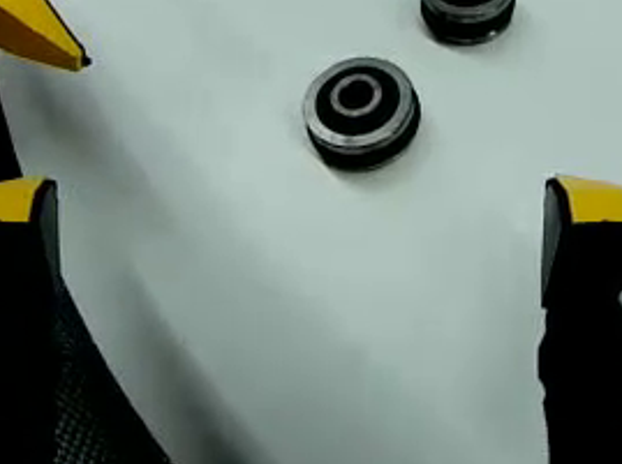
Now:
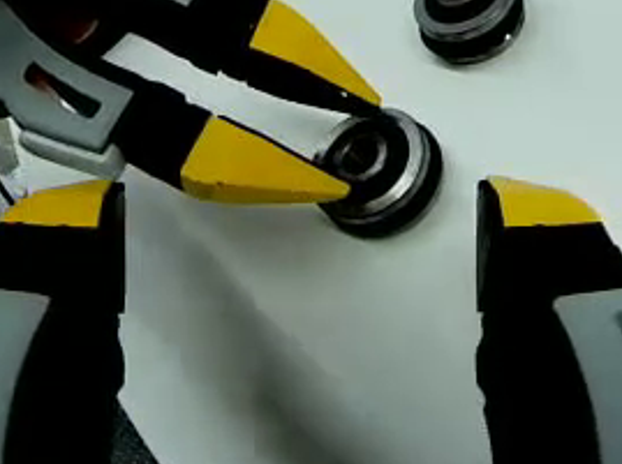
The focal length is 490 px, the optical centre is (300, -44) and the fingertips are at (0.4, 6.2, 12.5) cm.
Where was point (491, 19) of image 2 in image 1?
[488, 12]
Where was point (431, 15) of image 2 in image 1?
out of view
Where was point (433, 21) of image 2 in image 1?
out of view
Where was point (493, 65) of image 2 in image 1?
[478, 51]
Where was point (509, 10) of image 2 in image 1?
[505, 9]
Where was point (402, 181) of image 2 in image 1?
[388, 125]
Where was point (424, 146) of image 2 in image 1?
[410, 101]
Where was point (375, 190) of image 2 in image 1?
[363, 127]
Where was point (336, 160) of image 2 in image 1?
[332, 94]
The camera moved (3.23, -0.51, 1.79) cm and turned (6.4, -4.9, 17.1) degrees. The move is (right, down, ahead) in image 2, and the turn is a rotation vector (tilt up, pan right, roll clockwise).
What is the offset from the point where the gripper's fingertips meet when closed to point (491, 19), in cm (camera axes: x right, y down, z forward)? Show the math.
Same point in image 1: (488, 12)
Lens distortion: small
With the camera's turn undone = (488, 12) rotated by (-6.4, 4.9, -17.1) degrees = (557, 3)
Disparity in x = 557 - 491 = 66 px
Pixels from centre = 557 - 300 = 257 px
Depth = (focal length * move right - pixels from centre * move ahead) / disparity = (490 * 3.23 - 257 * 1.79) / 66 = (1582.7 - 460.03) / 66 = 1122.67 / 66 = 17.0 cm
Right of the camera: about 7.0 cm
Down from the camera: about 2.3 cm
Offset = (right, down, depth) - fingertips = (7.0, 2.3, 17.0) - (0.4, 6.2, 12.5) = (6.6, -3.9, 4.5) cm
If I closed now, would that point be between the fingertips? no
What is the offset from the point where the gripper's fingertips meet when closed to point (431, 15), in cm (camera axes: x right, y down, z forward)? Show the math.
Same point in image 1: out of view, so can't triangulate
Depth: about 17.9 cm
Right of the camera = (x - centre x) * depth / focal length = (431 - 300) * 17.9 / 490 = 4.8 cm
Down from the camera = (y - centre y) * depth / focal length = (15 - (-44)) * 17.9 / 490 = 2.2 cm
Offset = (right, down, depth) - fingertips = (4.8, 2.2, 17.9) - (0.4, 6.2, 12.5) = (4.4, -4.0, 5.4) cm
If I closed now, would that point be between the fingertips? no
